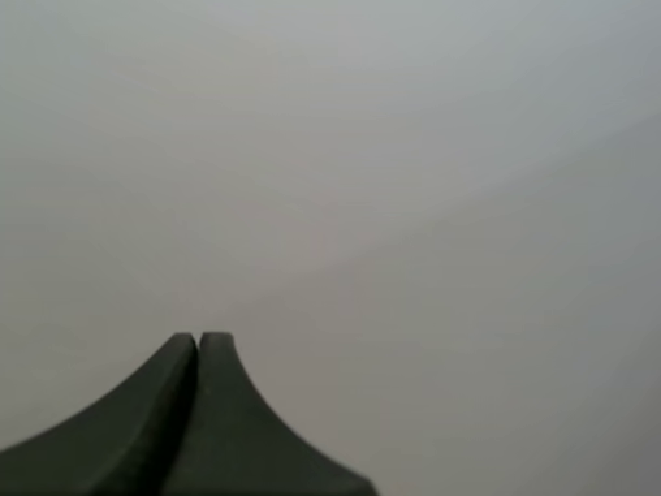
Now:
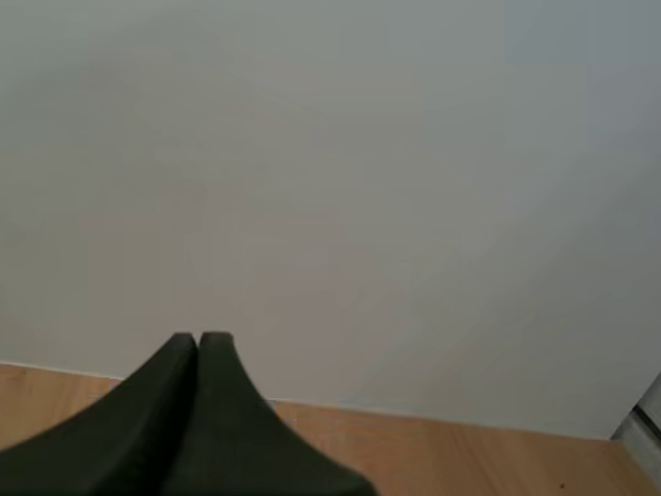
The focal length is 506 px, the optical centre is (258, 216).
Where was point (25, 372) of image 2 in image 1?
out of view
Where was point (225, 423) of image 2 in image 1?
on the gripper
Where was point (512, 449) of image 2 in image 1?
out of view
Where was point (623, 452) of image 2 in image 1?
out of view
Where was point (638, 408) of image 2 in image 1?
out of view
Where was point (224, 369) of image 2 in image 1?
on the gripper
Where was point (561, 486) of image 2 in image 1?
out of view
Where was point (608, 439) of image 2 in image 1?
out of view
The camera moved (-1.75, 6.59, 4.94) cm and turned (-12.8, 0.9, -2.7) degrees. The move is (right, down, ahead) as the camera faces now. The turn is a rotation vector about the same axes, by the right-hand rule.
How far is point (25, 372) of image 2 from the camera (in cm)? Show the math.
In image 1: out of view, so can't triangulate
Depth: about 47.3 cm
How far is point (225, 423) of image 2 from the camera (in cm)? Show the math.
In image 1: it moves with the camera, so can't triangulate
Depth: about 7.5 cm
